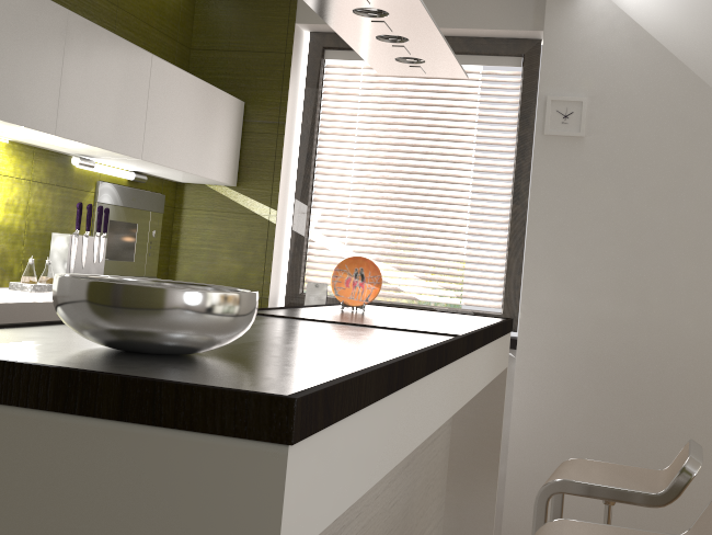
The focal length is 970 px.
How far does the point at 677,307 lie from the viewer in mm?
4300

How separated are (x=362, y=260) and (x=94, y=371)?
230 centimetres

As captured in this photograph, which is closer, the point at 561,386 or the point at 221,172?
the point at 561,386

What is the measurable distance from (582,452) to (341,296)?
5.28ft

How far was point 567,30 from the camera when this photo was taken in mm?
4436

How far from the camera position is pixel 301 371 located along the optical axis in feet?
4.65

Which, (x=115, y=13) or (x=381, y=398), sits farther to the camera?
(x=115, y=13)

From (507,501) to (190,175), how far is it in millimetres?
2080

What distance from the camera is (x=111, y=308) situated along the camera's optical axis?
1355 millimetres

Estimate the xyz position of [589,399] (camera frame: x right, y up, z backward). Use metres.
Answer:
(1.05, -0.59, -4.39)

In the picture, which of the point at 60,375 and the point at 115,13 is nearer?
the point at 60,375

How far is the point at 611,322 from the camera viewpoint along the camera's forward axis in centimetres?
437

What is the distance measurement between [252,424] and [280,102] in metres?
3.91

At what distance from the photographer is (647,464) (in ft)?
14.2

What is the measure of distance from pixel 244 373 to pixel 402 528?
1897 millimetres

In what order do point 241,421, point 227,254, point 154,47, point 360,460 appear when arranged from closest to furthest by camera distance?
1. point 241,421
2. point 360,460
3. point 154,47
4. point 227,254

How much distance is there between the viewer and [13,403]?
3.90 feet

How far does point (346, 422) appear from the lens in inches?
53.8

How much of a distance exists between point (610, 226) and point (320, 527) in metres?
3.36

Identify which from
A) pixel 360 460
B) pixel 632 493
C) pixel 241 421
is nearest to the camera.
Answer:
pixel 241 421

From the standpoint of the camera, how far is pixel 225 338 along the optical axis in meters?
1.44

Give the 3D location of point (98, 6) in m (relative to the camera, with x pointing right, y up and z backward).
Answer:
(-1.09, 1.11, -4.08)

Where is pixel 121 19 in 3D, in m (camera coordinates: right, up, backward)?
(-1.04, 1.10, -4.27)
